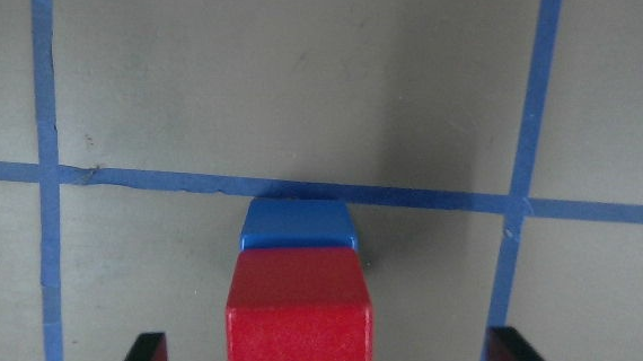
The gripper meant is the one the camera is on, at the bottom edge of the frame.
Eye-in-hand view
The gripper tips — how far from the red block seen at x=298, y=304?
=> Close to 19 millimetres.
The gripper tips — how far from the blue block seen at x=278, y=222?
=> Close to 77 millimetres.
